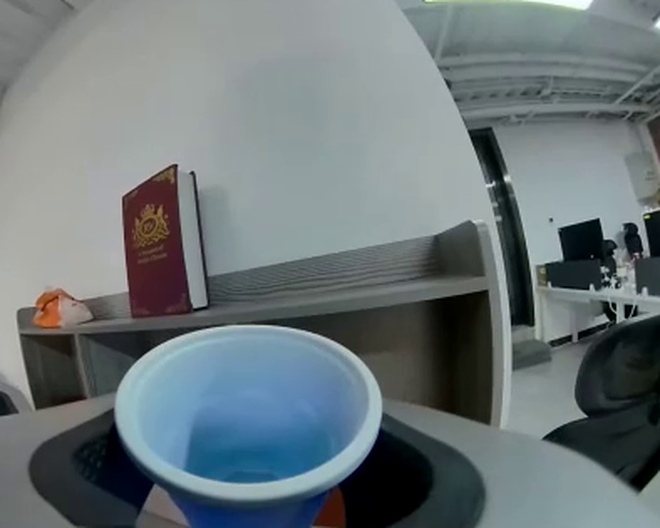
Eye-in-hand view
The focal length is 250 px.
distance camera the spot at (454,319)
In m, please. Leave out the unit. 0.325
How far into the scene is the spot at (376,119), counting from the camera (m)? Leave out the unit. 0.379
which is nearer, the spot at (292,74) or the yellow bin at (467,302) not in frame
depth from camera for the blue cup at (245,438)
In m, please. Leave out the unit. 0.104
